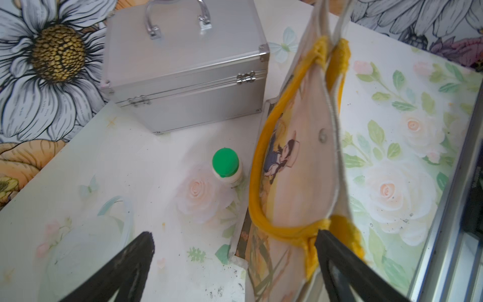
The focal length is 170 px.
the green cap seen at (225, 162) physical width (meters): 0.039
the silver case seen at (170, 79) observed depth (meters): 0.254
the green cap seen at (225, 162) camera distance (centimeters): 25.1
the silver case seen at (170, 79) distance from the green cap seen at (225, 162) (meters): 0.143
